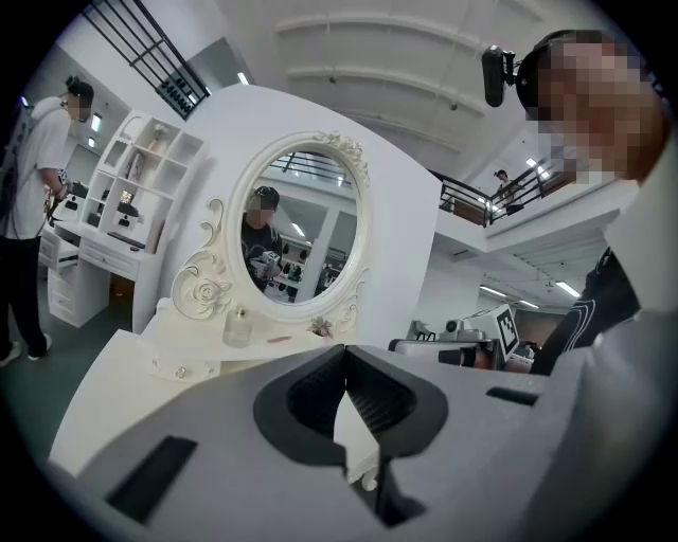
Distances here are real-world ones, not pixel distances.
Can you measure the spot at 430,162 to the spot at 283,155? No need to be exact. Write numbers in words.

two hundred twenty-five inches

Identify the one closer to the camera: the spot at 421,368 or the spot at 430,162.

the spot at 421,368

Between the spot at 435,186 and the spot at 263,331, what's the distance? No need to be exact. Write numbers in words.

fifty-four inches

